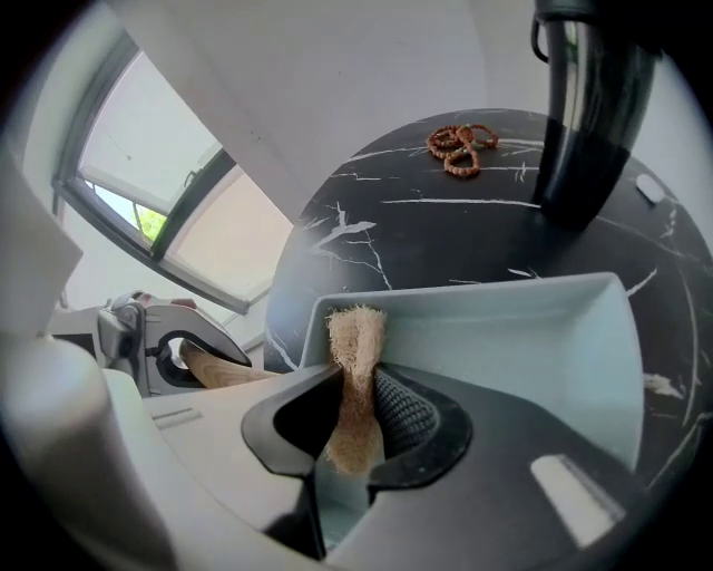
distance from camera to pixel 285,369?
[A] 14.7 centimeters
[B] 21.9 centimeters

A

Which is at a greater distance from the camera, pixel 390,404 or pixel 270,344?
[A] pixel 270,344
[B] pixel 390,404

A

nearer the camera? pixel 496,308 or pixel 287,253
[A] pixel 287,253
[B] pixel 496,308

B

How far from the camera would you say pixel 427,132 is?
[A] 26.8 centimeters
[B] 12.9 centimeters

A

